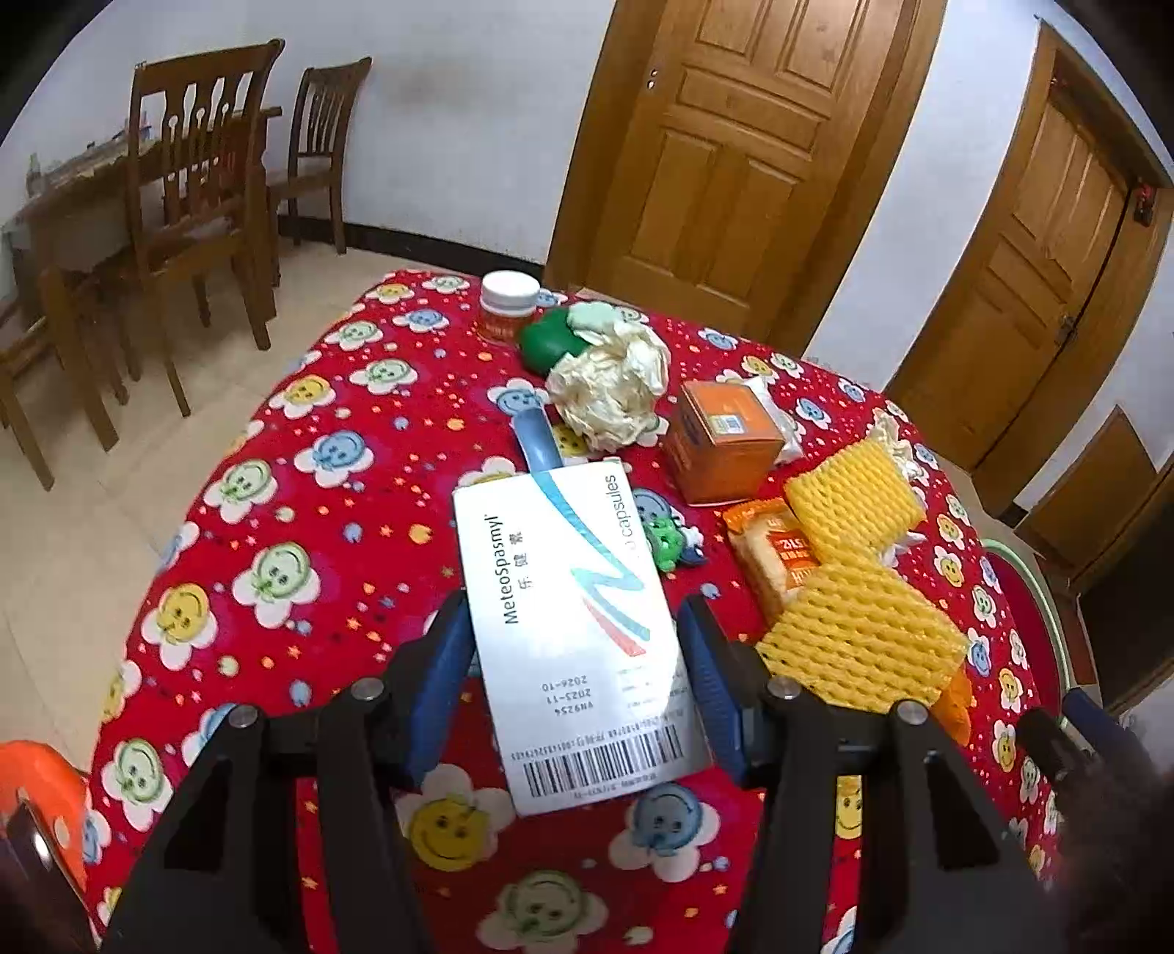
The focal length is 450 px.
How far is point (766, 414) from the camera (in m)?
0.218
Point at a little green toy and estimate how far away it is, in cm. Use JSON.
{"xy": [666, 541], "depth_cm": 19.6}
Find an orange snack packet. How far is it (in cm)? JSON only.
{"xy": [778, 558], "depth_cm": 19.3}
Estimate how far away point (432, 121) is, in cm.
119.2
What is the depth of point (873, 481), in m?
0.206
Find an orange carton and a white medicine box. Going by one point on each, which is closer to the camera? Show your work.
Orange carton: at (723, 439), depth ≈ 20.0 cm
White medicine box: at (575, 630), depth ≈ 10.3 cm
Comparison: 10.3 < 20.0
Answer: white medicine box
